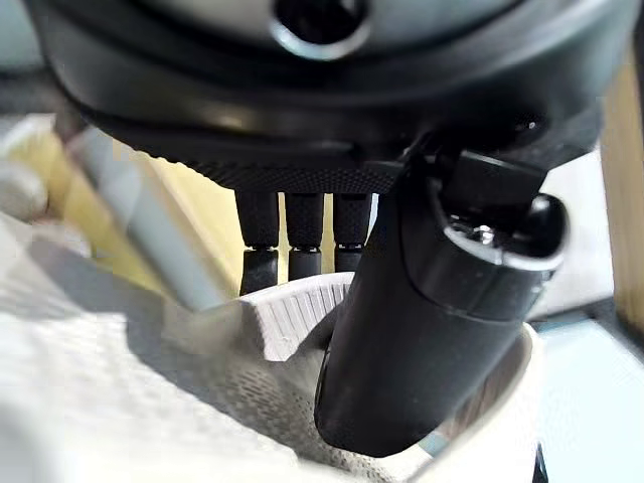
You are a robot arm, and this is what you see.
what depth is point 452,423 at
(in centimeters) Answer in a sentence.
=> Point 452,423 sits about 8.2cm away.
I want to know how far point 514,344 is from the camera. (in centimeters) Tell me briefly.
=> About 8.2cm from the camera.
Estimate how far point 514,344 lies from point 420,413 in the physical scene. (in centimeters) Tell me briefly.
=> About 3.1cm, straight-line.
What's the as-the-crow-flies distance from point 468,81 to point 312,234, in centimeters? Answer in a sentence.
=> It comes to 11.0cm.
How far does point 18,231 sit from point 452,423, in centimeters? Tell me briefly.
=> Looks like 13.2cm.
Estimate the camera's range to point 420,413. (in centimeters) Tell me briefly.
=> Looks like 7.6cm.
